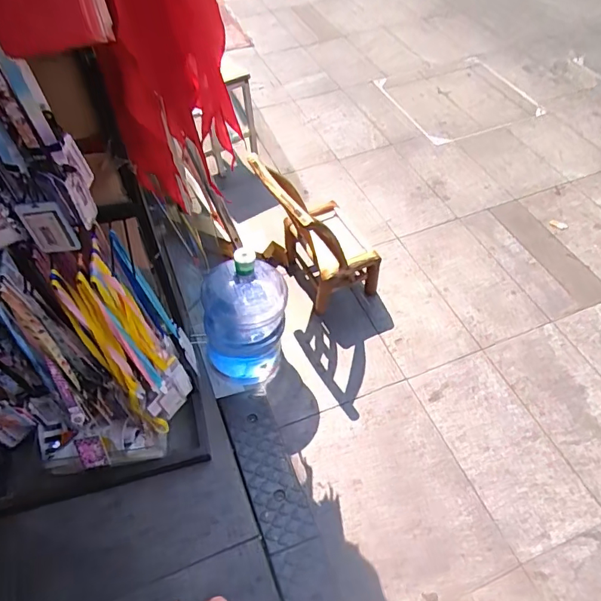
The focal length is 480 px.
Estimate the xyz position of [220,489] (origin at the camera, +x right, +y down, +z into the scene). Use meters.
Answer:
(-0.224, 0.527, 1.330)

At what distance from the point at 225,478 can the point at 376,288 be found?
880 millimetres

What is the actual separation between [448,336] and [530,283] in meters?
0.450

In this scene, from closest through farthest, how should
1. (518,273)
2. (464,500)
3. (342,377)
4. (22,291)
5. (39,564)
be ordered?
(22,291) → (39,564) → (464,500) → (342,377) → (518,273)

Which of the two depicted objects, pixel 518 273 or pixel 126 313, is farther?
pixel 518 273

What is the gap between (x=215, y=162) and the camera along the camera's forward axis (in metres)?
2.395

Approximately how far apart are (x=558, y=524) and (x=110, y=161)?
4.737 ft

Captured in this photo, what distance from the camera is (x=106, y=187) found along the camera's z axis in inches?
39.17

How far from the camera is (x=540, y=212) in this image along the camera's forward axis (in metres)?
2.187

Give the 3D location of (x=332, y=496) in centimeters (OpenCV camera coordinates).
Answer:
(9.1, 55.8, 136.2)

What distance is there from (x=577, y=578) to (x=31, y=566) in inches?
54.99

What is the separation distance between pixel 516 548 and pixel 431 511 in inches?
9.06

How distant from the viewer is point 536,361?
164.7 cm

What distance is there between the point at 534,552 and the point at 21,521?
1373 mm

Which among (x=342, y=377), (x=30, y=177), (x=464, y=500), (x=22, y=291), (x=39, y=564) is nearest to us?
(x=30, y=177)

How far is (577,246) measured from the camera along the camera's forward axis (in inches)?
79.90

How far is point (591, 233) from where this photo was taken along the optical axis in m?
2.094

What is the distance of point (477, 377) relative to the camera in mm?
1598

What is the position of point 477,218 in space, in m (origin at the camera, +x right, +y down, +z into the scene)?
(0.803, -0.372, 2.164)

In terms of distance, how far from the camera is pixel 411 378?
1604 mm

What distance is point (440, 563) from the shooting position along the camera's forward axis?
49.52 inches

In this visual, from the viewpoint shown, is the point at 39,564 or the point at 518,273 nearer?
the point at 39,564

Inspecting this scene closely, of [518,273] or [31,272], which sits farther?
[518,273]
